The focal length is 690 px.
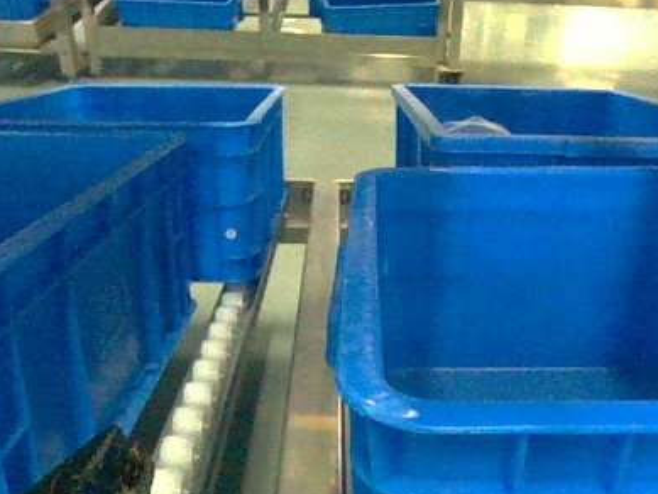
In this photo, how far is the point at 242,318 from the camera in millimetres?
649

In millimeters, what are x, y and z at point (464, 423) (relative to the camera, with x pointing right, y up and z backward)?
(35, -46, -173)

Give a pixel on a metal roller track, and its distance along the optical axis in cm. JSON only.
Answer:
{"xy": [212, 432], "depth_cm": 47.8}

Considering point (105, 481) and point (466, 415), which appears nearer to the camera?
point (105, 481)

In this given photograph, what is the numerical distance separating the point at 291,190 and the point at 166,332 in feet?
1.69

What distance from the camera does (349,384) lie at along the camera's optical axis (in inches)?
7.61

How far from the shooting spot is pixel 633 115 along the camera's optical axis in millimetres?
947

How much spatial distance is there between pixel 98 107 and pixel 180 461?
73.7 cm

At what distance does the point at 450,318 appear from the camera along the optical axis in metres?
0.50

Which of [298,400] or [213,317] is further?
[213,317]

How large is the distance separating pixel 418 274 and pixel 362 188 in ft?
0.31

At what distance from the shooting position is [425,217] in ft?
1.56

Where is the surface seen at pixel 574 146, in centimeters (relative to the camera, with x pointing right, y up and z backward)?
(21.4, 8.8, -59.2)

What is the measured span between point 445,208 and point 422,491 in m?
0.31

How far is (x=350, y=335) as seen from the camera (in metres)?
0.23

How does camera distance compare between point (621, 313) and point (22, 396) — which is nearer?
point (22, 396)

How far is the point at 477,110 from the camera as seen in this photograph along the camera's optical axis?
1.01 metres

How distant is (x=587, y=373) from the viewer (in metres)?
0.51
